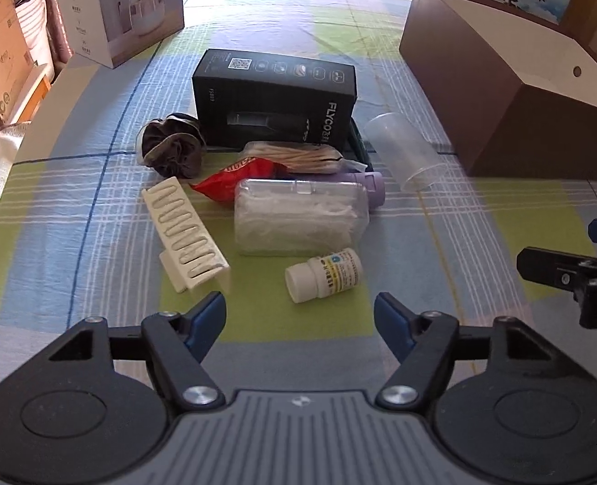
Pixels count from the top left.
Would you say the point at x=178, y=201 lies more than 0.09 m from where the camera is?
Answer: Yes.
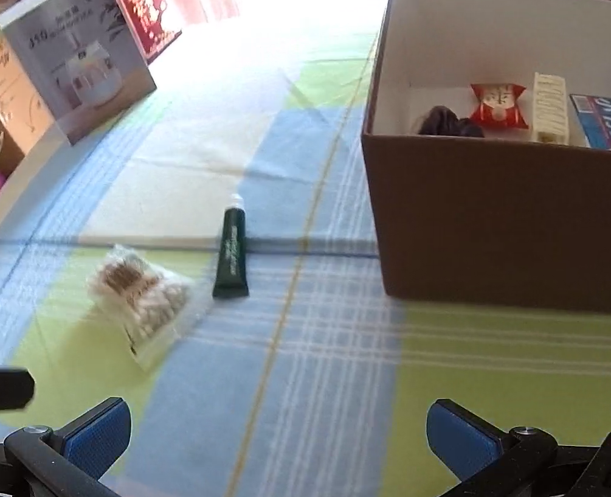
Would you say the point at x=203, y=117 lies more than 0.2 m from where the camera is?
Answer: Yes.
